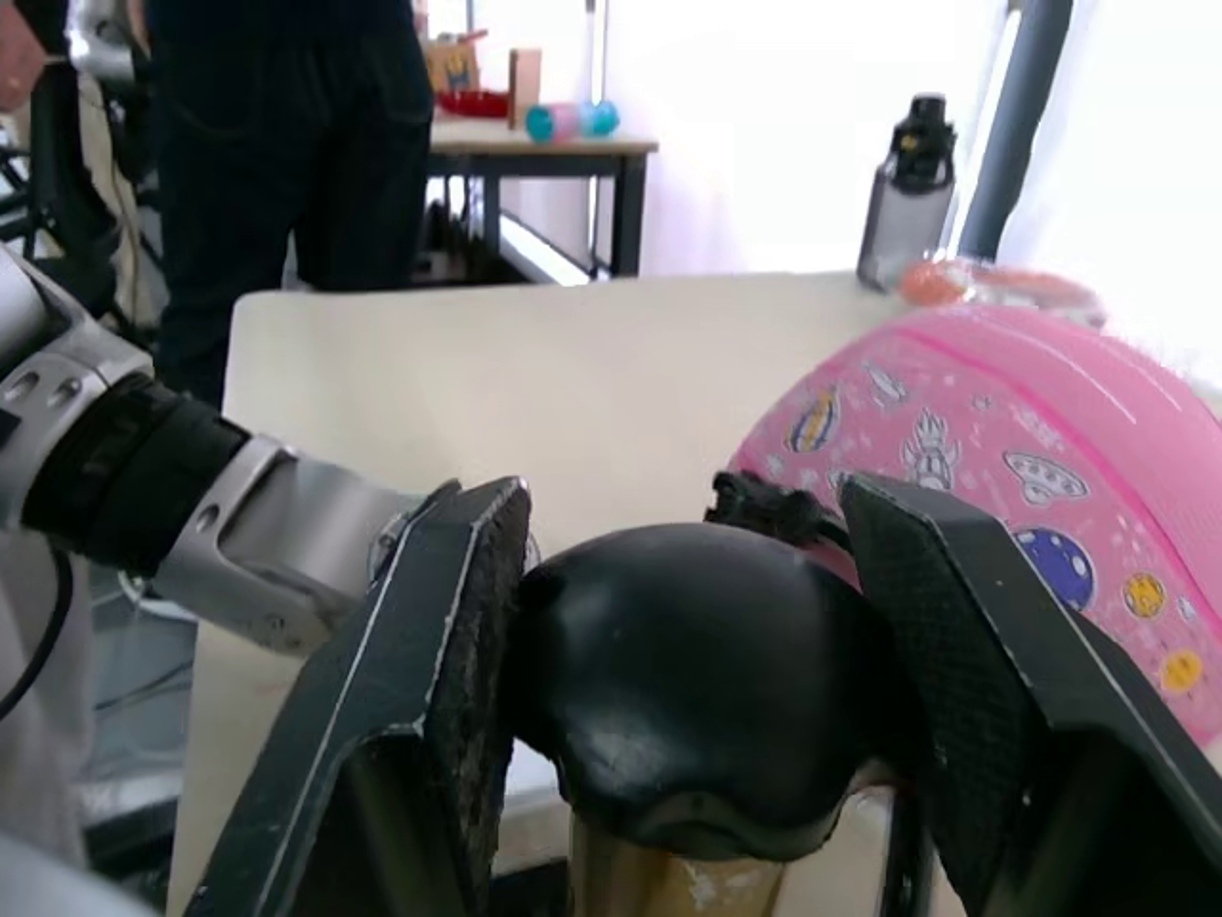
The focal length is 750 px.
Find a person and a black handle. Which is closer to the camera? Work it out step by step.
Person: at (289, 132), depth ≈ 101.8 cm
Black handle: at (697, 667), depth ≈ 7.1 cm
Comparison: 7.1 < 101.8
Answer: black handle
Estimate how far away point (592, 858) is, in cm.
7.2
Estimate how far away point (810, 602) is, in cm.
7.9
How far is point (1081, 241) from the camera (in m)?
0.838
